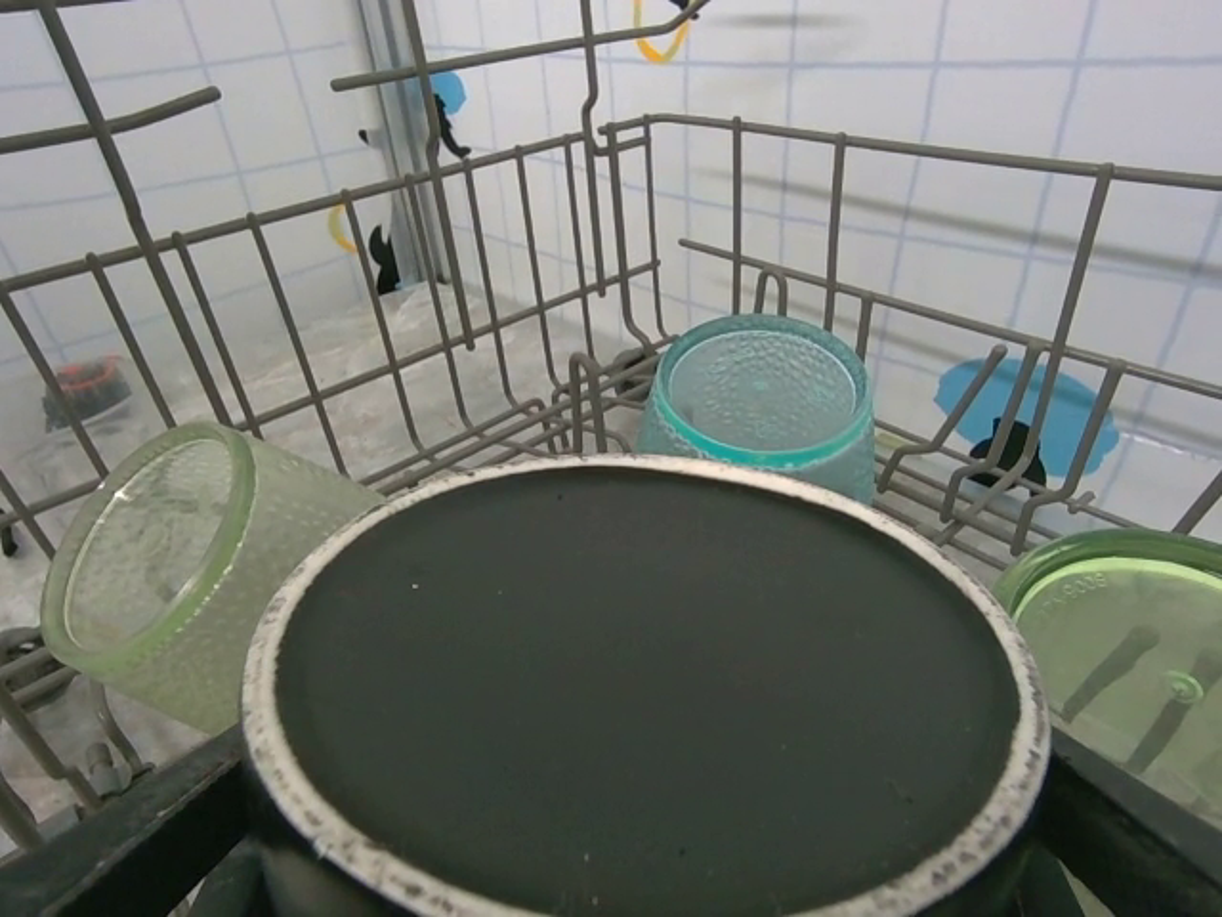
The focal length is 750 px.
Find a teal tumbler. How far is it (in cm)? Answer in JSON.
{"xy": [764, 402], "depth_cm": 18.2}
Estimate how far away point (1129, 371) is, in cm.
31.9
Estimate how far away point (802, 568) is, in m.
0.095
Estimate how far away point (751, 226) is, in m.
0.464
